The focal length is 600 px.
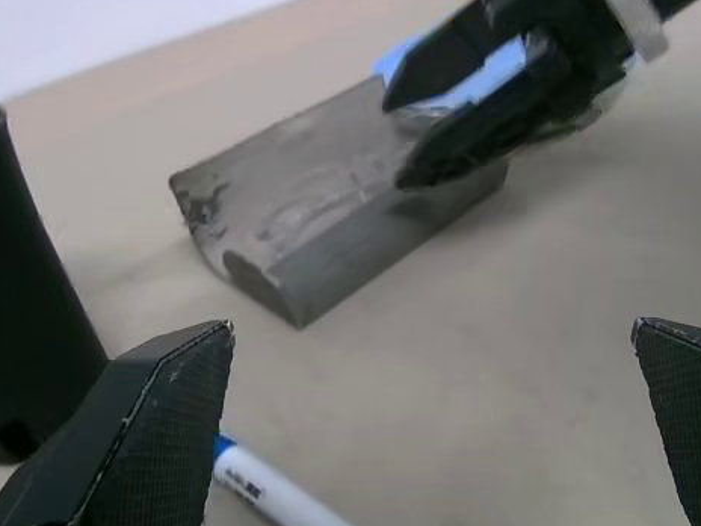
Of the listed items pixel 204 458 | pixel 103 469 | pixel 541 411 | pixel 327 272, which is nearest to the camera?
pixel 103 469

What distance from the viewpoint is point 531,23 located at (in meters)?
0.235

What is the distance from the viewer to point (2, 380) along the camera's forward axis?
0.683ft

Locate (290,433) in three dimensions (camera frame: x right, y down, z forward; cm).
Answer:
(-2.1, 6.2, 21.6)

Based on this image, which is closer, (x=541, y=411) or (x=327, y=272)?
(x=541, y=411)

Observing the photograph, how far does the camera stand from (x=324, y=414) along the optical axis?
0.724ft

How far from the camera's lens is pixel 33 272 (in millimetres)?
205

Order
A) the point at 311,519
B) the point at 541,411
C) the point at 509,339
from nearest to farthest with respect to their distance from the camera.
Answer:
1. the point at 311,519
2. the point at 541,411
3. the point at 509,339

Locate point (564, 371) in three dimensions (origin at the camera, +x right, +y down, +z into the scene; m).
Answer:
(0.079, 0.040, 0.216)

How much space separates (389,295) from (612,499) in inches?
5.12

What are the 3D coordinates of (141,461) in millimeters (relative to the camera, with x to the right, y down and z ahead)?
(-23, 22, 67)

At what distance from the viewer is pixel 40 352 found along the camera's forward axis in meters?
0.214

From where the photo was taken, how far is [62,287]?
0.725 ft

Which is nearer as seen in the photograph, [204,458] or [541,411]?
[204,458]

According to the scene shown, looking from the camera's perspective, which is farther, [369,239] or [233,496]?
[369,239]

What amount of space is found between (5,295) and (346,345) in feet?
0.407

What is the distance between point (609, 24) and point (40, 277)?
0.729ft

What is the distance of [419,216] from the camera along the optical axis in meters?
0.296

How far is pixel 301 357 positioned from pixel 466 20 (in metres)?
0.187

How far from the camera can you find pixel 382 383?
0.749 ft

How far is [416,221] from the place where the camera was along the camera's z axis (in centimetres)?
29.6

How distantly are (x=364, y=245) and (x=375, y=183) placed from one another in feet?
0.120

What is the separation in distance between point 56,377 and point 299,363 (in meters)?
0.090
